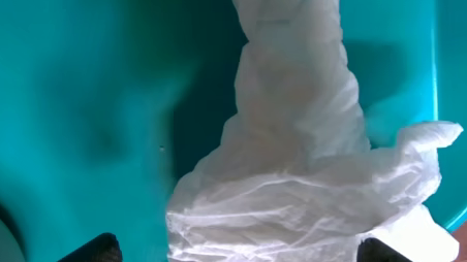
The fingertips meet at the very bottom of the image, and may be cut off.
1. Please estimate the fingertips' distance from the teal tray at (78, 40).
~0.074 metres.
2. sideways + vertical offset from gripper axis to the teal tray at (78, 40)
Left 0.044 metres, up 0.055 metres.
